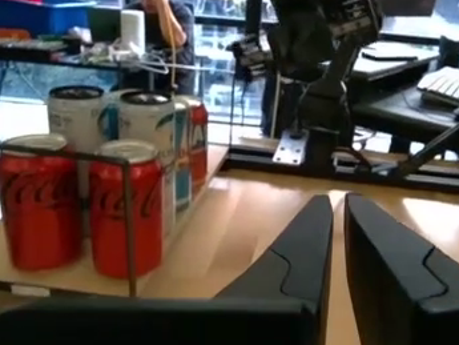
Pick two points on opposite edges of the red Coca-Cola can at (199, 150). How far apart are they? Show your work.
Real span ~ 12.5 cm
Edge pixels: (192, 97), (204, 185)
Span in pixels = sqrt((204 - 192)**2 + (185 - 97)**2) = 89 px
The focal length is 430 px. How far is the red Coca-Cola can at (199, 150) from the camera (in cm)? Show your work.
Distance = focal length * real span / span in pixels = 430 * 12.5 / 89 = 60.4 cm
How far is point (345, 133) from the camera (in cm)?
76.7
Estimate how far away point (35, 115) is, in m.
3.573
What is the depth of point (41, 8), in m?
2.268
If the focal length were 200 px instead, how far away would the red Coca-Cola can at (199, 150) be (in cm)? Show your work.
Distance = focal length * real span / span in pixels = 200 * 12.5 / 89 = 28.1 cm
